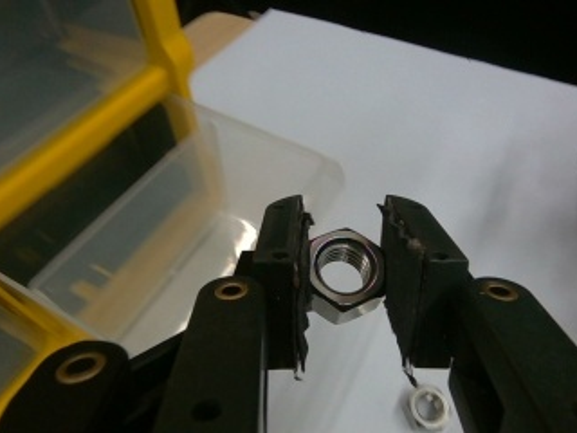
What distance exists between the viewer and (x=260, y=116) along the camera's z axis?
364 mm

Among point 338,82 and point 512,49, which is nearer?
point 338,82

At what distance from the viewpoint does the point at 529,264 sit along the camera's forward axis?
0.863 feet

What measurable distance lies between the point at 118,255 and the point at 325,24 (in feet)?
1.285

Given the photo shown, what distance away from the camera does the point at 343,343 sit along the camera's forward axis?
0.233 metres

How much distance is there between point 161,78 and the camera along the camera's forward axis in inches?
7.94

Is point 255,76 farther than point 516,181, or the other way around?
point 255,76

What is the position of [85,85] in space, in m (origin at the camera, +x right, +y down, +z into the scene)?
(-0.092, -0.059, 0.181)

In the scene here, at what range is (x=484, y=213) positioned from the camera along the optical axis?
11.44 inches

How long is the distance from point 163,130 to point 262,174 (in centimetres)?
7.0

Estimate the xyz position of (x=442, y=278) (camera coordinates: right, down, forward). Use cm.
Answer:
(2.6, 1.0, 6.5)

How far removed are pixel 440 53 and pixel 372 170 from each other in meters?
0.206

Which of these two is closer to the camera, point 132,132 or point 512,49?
point 132,132

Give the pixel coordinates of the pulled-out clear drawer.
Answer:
[186, 224]

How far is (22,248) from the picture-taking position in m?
0.230

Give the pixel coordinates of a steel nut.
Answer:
[345,273]

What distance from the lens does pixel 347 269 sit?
26.4 cm

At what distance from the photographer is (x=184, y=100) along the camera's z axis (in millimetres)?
212

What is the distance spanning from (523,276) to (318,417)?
16.6cm
